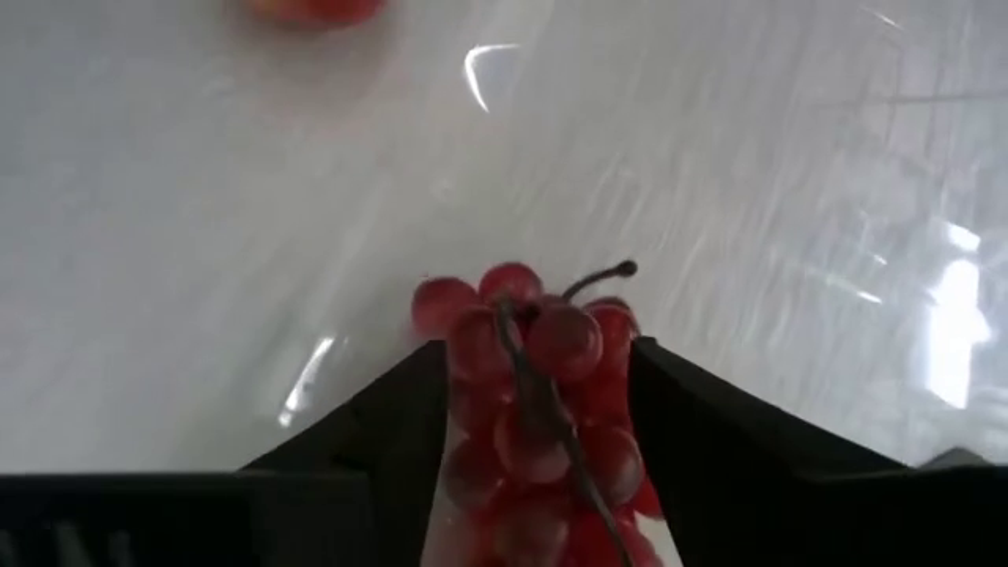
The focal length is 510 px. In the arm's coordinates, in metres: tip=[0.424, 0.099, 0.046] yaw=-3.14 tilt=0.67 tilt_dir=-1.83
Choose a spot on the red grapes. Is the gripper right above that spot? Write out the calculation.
Red grapes: at (536, 416)
Where the gripper would land: (550, 368)
Gap right in the picture: about -0.002 m
Gap up in the picture: about -0.010 m
Picture right, in the arm's axes = (cos(yaw), sin(yaw)) = (cos(-3.14), sin(-3.14)) = (-1.000, -0.002)
Picture up, in the arm's axes = (-sin(yaw), cos(yaw)) = (0.002, -1.000)
Move = gap right * picture right + gap up * picture up = -0.002 * (-1.000, -0.002) + (-0.010) * (0.002, -1.000) = (0.002, 0.010) m
Target = tip + move = (0.424, 0.099) + (0.002, 0.010) = (0.426, 0.109) m
Length of the move = sqrt(0.002^2 + 0.010^2) = 0.010 m
Lined up (within 0.02 m)? 0.010 < 0.02, so yes
